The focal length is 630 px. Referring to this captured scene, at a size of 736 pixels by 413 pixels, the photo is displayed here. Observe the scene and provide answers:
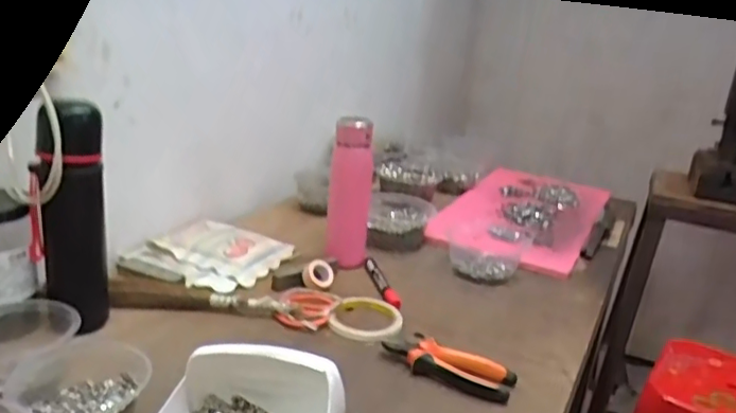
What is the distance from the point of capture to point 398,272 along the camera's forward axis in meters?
0.927

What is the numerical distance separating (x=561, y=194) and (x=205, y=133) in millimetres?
785

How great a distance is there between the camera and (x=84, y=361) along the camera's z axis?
653 mm

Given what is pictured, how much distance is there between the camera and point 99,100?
85.7 cm

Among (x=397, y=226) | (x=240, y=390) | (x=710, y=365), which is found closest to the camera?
(x=240, y=390)

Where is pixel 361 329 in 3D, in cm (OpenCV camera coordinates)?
(-0.9, 15.3, 78.2)

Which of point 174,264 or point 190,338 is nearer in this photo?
point 190,338

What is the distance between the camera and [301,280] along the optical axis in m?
0.872

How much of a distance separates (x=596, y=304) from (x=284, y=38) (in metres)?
0.647

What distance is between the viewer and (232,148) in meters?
1.060

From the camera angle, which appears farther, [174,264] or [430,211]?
[430,211]

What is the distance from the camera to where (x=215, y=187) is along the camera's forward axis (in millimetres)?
1040

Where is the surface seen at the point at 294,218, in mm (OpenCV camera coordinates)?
(-132, 22, 1126)

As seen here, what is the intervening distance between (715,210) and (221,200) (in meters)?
1.115

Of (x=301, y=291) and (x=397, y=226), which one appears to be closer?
(x=301, y=291)

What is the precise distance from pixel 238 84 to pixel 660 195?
3.326 ft

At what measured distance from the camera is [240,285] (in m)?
0.855

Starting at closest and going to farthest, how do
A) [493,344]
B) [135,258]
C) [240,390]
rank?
[240,390], [493,344], [135,258]

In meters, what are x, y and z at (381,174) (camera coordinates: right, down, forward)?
(0.027, -0.066, 1.285)

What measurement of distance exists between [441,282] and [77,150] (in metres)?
0.518

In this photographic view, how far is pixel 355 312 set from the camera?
0.818 metres

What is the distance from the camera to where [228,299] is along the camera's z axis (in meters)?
0.787

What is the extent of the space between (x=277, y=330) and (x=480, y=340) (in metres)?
0.250
